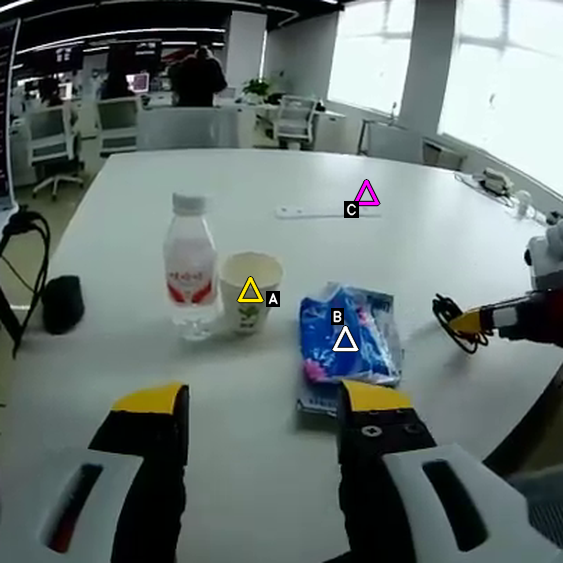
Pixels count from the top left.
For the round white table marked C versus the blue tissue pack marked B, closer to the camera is the blue tissue pack.
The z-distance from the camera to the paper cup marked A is 0.301 m.
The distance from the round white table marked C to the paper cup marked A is 0.677 m.
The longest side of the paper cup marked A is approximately 0.096 m.
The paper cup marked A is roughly 0.058 m across.
